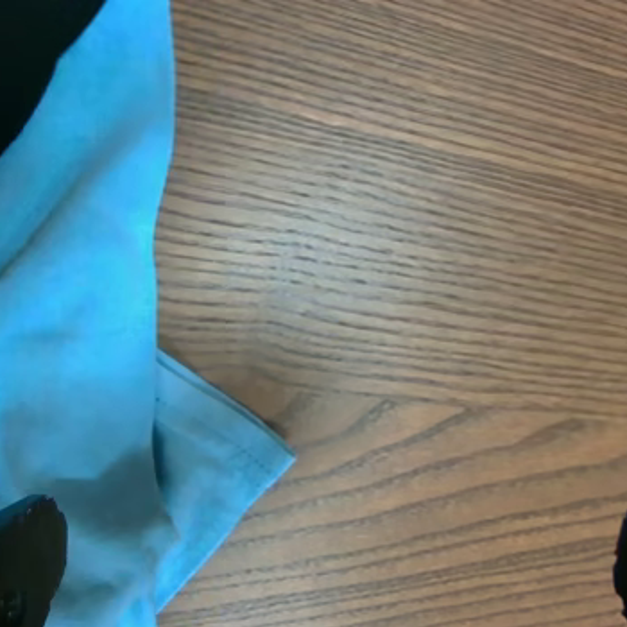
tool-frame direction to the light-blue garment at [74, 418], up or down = down
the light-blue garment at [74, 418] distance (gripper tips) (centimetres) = 10.4
